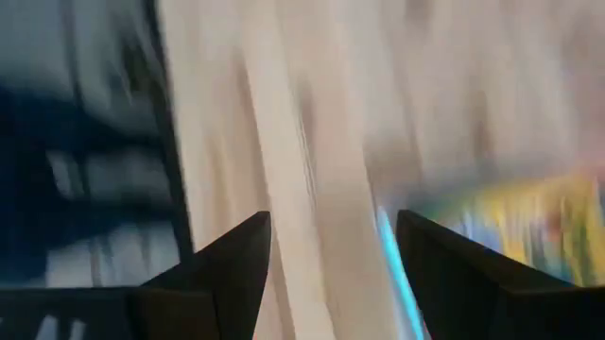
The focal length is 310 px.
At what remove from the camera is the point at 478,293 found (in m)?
0.06

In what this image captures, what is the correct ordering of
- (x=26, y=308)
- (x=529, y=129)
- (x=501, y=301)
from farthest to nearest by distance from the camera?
(x=529, y=129), (x=501, y=301), (x=26, y=308)

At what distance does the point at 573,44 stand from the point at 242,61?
23.9 centimetres

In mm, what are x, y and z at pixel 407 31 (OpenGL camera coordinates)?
(72, 101, -220)

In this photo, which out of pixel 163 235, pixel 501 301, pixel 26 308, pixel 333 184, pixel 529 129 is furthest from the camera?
pixel 163 235

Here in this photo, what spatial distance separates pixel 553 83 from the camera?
0.19m

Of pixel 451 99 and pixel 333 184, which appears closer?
pixel 451 99

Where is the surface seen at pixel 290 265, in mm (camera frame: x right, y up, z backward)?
(-15, -80, -255)

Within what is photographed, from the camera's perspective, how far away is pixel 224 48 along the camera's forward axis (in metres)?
0.28

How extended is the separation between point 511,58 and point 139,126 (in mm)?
336

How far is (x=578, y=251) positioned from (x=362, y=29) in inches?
8.03

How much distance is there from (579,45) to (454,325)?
20.4cm

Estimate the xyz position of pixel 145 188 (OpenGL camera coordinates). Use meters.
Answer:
(-0.170, -0.019, -0.318)

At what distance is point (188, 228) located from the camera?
295mm

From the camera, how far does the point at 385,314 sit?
0.744 ft

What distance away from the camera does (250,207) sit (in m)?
0.27

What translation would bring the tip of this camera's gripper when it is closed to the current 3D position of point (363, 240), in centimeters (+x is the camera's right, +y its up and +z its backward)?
(3.2, -3.5, -12.4)

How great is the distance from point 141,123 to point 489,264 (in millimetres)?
340

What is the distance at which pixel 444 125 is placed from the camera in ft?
0.69

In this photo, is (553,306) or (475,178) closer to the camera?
(553,306)

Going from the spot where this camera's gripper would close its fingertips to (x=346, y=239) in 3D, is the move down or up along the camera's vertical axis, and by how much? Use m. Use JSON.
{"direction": "down", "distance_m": 0.035}

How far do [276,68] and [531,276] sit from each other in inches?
9.39

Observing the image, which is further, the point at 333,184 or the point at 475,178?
the point at 333,184

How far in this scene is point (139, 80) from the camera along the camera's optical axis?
32.2 cm

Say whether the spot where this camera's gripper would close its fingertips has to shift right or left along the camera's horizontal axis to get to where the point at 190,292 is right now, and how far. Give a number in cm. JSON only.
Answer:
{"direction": "left", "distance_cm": 3.1}

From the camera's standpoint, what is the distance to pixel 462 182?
0.677 feet

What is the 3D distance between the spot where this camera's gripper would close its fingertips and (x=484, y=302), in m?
0.06
